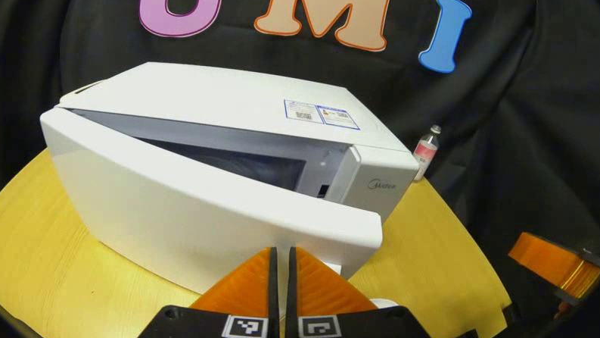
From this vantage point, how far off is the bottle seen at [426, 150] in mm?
584 millimeters
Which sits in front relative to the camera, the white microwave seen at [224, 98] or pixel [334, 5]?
the white microwave seen at [224, 98]
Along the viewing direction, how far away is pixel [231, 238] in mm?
151 millimeters
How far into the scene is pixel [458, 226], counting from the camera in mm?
512 millimeters
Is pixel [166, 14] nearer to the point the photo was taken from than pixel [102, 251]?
no
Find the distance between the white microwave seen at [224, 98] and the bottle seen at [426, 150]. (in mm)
541 millimeters
